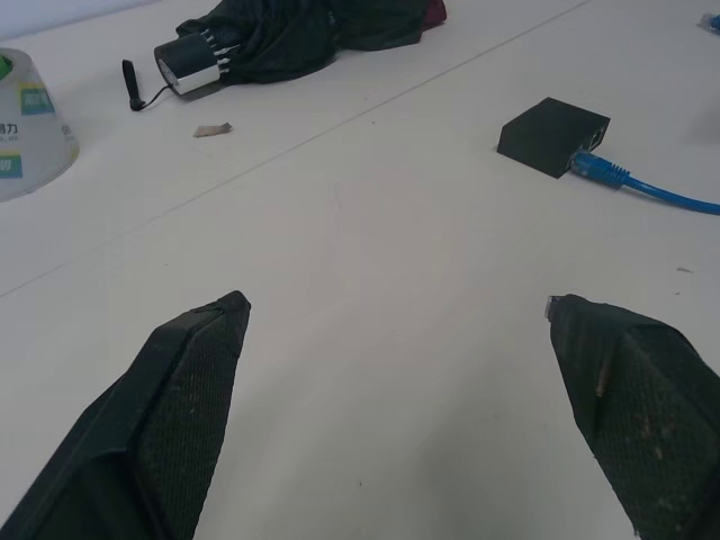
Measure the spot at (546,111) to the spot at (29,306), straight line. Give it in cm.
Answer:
Approximately 32 centimeters.
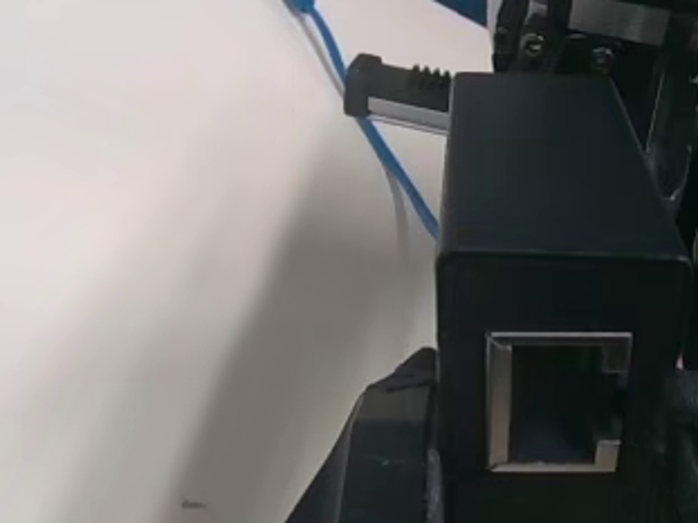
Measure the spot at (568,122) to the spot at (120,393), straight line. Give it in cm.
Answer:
Approximately 18 centimeters.
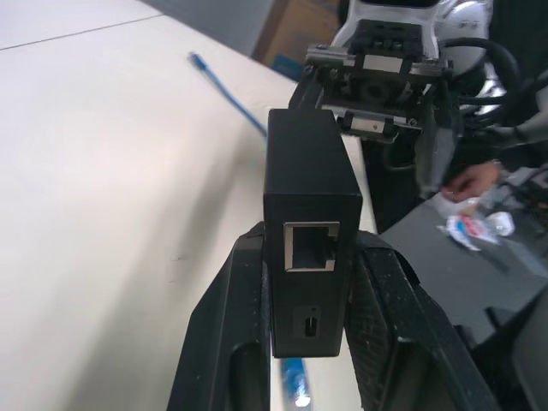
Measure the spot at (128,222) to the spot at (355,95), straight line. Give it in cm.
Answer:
Approximately 16 centimeters.
